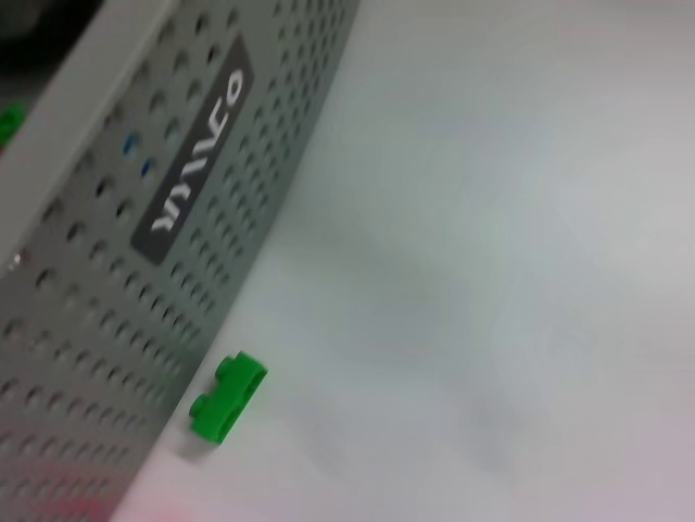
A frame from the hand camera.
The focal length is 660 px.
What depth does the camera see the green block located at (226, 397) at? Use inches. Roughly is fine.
9 inches from the camera.
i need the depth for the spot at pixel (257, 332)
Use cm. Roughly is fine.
Around 25 centimeters.
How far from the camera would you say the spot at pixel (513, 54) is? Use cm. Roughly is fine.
Its depth is about 29 centimeters.
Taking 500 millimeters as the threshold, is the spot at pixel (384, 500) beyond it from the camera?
no
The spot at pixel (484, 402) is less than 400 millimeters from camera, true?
yes
